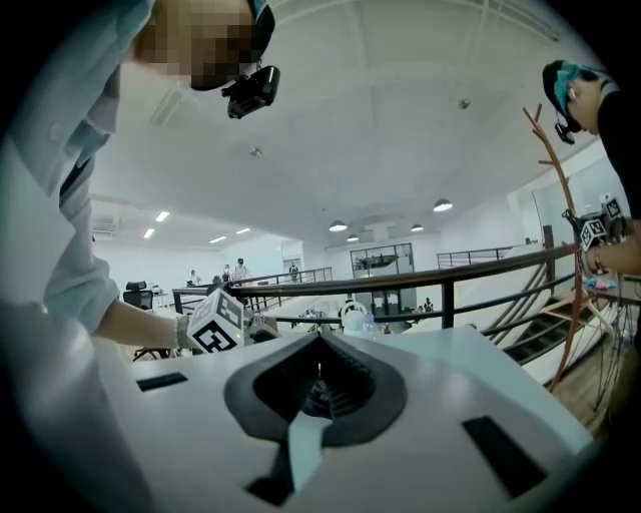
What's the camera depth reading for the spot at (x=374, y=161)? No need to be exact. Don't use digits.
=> three hundred thirty-seven centimetres
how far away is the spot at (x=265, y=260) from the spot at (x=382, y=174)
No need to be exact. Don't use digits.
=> four hundred eighty-seven centimetres
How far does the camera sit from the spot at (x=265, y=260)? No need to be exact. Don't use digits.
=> five hundred fifty-one centimetres
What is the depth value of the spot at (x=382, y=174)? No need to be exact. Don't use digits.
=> three hundred eighty-nine centimetres
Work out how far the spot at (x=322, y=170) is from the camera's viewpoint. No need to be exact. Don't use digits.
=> three hundred sixty-two centimetres
